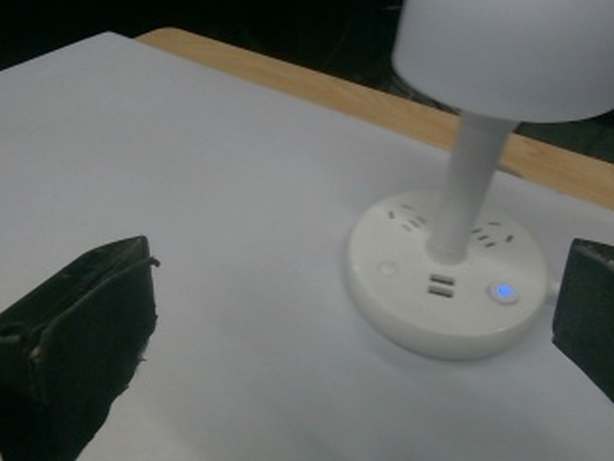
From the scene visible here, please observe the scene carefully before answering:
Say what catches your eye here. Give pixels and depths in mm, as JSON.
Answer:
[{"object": "slim white stem", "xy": [465, 181], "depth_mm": 202}, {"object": "rounded white shade", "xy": [526, 48], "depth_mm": 130}]

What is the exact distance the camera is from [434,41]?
144 mm

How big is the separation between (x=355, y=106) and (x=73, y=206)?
300 mm

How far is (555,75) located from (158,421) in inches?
8.98

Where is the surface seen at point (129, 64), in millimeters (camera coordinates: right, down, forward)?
(-216, -202, 507)

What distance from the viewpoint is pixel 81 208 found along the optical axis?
12.83 inches

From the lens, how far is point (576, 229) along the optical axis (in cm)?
30.2

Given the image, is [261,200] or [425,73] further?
[261,200]

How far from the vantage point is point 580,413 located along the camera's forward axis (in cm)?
20.9

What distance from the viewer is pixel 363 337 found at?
0.797 feet

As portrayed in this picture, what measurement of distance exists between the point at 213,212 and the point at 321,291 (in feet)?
0.36

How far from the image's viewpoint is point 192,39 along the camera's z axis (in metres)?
0.61

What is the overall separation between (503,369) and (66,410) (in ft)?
0.74

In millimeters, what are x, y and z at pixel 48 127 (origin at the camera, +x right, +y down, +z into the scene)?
(-253, -101, 409)

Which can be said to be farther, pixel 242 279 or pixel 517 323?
pixel 242 279

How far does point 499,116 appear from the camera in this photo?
14.3 centimetres

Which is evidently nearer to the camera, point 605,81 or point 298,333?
point 605,81

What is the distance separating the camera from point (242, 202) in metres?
0.33
